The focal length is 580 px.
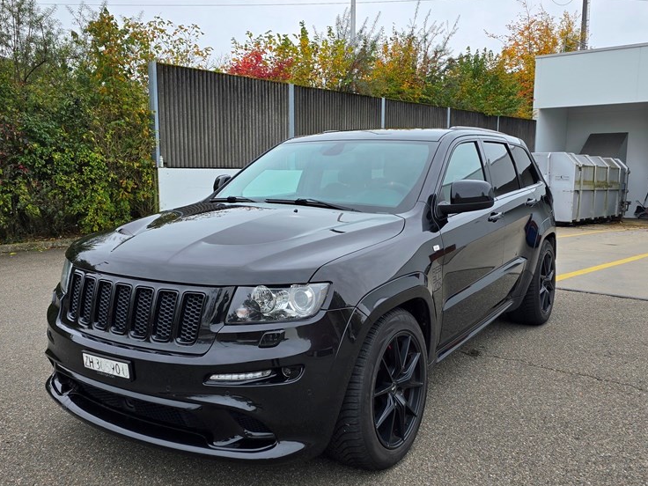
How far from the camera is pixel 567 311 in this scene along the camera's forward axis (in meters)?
5.99

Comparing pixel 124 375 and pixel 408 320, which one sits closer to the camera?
pixel 124 375

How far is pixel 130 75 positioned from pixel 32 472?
30.1ft

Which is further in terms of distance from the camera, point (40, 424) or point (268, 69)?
point (268, 69)

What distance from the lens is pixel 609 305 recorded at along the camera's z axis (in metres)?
6.24

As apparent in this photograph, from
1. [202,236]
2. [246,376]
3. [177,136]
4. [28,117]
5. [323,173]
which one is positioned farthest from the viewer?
[177,136]

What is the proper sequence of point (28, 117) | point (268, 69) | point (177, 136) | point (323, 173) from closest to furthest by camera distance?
point (323, 173), point (28, 117), point (177, 136), point (268, 69)

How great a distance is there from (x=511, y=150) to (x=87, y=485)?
4.03 metres

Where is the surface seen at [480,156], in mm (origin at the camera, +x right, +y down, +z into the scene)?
(1143, -634, 4229)

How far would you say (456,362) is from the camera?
4342 mm

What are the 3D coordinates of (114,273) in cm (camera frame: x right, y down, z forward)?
(-92, 13, 255)

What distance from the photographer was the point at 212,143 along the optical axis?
1160 centimetres

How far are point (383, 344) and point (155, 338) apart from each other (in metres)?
1.00

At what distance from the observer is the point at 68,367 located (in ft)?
8.71

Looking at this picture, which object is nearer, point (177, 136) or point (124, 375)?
point (124, 375)

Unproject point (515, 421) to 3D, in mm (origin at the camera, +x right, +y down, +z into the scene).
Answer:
(1106, 1030, 3318)

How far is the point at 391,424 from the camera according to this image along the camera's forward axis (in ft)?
9.16

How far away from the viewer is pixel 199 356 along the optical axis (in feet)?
7.42

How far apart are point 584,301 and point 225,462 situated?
529 cm

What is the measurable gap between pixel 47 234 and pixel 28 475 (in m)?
7.89

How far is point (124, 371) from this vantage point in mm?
2381

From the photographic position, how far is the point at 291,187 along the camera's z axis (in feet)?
12.4

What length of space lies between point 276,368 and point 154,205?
8.92 metres
